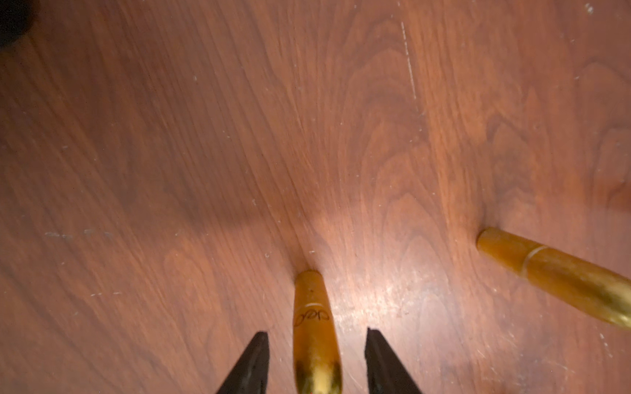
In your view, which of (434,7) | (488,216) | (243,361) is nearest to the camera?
(243,361)

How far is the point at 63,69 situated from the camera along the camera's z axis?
0.410 ft

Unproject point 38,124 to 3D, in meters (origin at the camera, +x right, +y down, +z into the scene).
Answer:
(-0.141, -0.035, 0.128)

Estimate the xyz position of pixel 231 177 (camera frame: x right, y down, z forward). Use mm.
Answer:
(-47, -10, 138)

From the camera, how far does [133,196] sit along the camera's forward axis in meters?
0.14

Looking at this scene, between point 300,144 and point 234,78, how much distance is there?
1.84 inches

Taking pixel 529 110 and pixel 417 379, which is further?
pixel 417 379

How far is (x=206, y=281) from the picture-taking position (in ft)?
0.48

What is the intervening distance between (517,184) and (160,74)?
21.2 centimetres

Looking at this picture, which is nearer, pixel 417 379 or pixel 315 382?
pixel 315 382

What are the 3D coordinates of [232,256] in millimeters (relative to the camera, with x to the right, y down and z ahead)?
(-48, 33, 145)

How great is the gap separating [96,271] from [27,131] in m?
0.08

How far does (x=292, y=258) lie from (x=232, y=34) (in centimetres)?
11.8

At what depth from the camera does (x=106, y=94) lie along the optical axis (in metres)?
0.13

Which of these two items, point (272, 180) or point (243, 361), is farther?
point (272, 180)

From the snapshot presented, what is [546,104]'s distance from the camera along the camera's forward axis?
0.469 ft

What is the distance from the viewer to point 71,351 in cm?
14.9

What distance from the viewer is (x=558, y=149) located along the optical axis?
0.15 metres

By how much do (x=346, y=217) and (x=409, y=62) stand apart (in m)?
0.09

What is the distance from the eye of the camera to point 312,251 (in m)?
0.15

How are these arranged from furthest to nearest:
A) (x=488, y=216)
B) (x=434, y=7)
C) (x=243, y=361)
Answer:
(x=488, y=216) → (x=434, y=7) → (x=243, y=361)

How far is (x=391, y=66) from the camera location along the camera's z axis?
0.13 meters

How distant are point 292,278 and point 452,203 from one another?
0.350 feet
